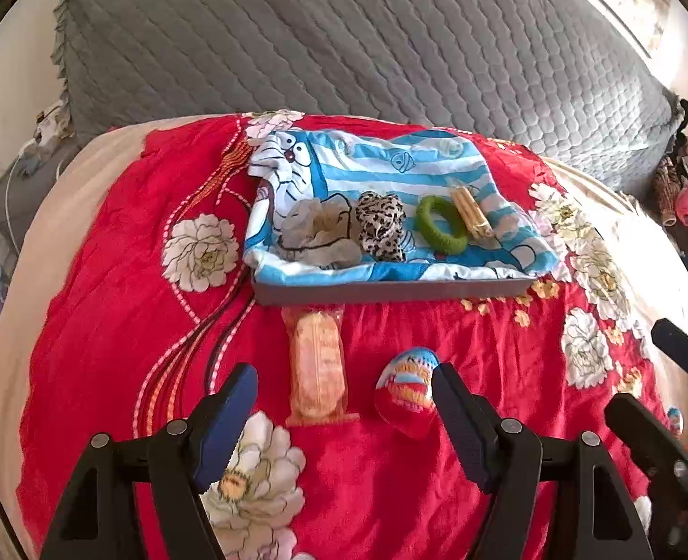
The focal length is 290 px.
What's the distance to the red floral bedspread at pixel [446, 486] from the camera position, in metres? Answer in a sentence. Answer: The picture puts the red floral bedspread at pixel [446, 486] at a depth of 0.183 m.
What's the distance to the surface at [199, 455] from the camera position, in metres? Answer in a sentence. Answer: The picture puts the surface at [199, 455] at a depth of 0.060 m.
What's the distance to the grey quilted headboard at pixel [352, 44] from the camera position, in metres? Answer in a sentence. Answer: The picture puts the grey quilted headboard at pixel [352, 44] at a depth of 0.430 m.
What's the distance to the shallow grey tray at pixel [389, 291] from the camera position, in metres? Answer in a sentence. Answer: The picture puts the shallow grey tray at pixel [389, 291] at a depth of 0.264 m.
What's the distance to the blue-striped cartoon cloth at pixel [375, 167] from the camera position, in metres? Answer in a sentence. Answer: The picture puts the blue-striped cartoon cloth at pixel [375, 167] at a depth of 0.391 m.
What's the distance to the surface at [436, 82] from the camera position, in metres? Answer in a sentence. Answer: The picture puts the surface at [436, 82] at a depth of 0.501 m.
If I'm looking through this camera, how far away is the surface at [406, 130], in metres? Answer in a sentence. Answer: The camera sees the surface at [406, 130] at a depth of 0.472 m.
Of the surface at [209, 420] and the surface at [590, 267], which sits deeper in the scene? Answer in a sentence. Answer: In terms of distance to the camera, between the surface at [209, 420] and the surface at [590, 267] the larger belongs to the surface at [590, 267].
